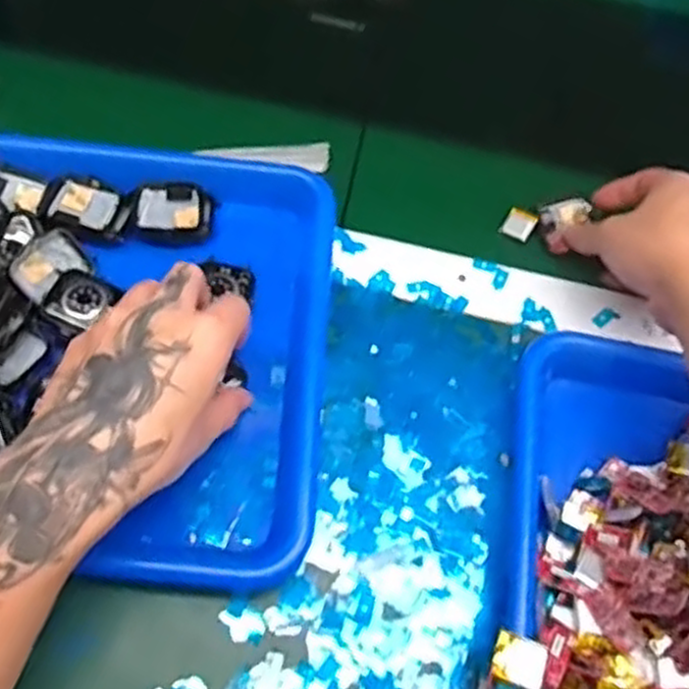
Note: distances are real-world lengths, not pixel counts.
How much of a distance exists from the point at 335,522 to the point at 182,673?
0.326 ft

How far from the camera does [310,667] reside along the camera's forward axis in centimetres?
38.4

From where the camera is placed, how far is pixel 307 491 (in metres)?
0.395

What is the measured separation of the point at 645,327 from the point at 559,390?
3.24 inches

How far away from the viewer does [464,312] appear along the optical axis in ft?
1.556

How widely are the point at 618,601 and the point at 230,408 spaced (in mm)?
207

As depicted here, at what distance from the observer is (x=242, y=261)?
0.463 meters

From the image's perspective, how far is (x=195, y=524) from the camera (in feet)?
1.316

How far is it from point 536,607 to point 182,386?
197 millimetres

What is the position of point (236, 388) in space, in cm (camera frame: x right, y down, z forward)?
(-5.9, 2.1, 42.3)

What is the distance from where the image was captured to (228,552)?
15.68 inches

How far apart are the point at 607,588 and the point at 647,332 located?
16.5cm

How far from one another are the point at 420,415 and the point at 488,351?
6.2cm

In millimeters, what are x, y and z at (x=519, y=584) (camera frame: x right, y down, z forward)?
(83, 111, 385)

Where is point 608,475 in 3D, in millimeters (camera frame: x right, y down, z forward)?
(140, 66, 425)

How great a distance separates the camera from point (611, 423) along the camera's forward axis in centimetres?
43.5

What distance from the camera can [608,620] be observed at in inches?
14.74

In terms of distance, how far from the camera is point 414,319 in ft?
1.538
